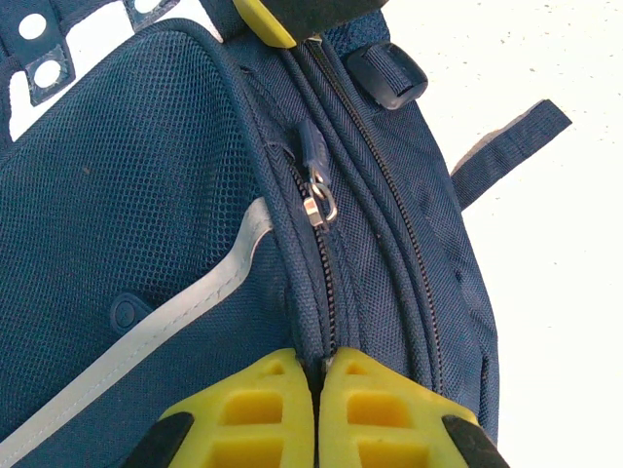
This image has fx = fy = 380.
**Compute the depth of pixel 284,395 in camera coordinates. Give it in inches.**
2.8 in

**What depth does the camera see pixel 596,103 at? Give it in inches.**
10.4 in

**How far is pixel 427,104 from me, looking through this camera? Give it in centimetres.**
26.9 cm

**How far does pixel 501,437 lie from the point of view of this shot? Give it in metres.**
0.219 m

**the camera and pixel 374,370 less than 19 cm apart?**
yep

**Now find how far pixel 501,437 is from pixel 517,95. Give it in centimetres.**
22.4 cm

